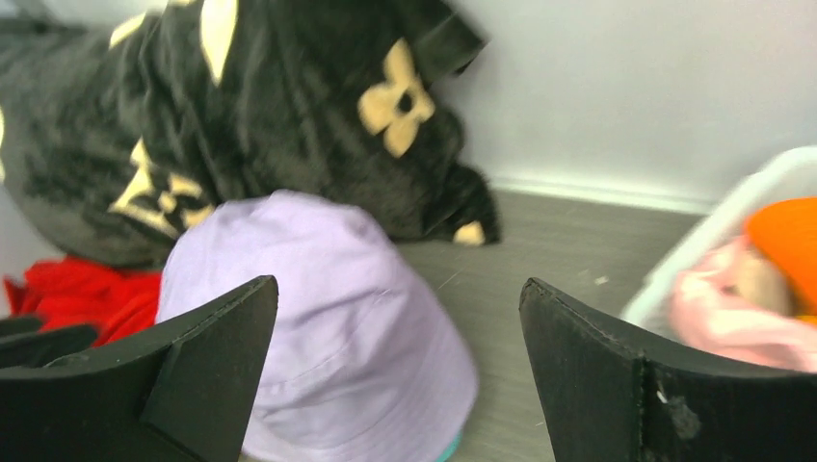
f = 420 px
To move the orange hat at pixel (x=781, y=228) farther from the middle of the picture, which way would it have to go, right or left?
right
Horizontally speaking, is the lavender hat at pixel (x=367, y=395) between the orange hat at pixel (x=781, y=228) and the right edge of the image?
no
